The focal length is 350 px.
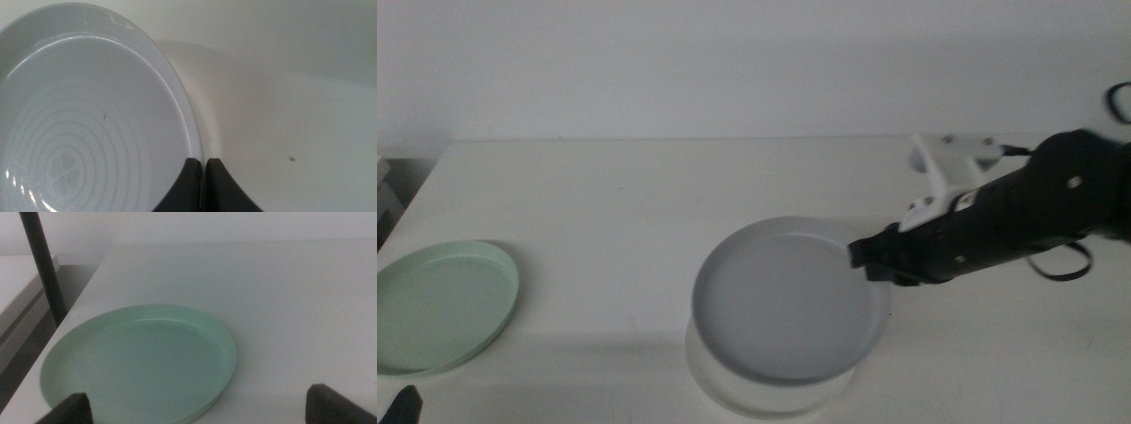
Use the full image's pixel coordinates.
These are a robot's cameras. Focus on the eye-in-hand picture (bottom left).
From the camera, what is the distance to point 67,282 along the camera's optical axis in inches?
26.61

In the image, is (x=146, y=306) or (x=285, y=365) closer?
(x=285, y=365)

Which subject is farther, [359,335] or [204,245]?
[204,245]

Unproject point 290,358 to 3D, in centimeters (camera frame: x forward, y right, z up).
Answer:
(35.3, 10.3, -4.1)

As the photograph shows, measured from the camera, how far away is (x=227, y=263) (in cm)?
56.6

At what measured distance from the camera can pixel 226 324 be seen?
41.5 centimetres

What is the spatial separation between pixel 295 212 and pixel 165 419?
0.430 meters

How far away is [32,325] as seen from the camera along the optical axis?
0.526 metres

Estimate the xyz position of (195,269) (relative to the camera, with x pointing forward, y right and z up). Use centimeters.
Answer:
(55.3, 1.0, 7.6)

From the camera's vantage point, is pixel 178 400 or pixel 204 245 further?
pixel 204 245

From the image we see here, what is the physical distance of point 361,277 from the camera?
1.620 ft

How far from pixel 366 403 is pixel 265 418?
0.088 m

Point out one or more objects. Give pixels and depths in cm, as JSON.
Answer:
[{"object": "mint green bowl", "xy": [140, 367], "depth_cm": 35.4}]

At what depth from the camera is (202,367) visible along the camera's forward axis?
0.347 m

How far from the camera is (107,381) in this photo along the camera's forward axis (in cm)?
33.7

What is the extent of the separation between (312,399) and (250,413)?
19.1 centimetres

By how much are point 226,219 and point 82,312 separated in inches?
11.39

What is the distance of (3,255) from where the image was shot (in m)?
0.655
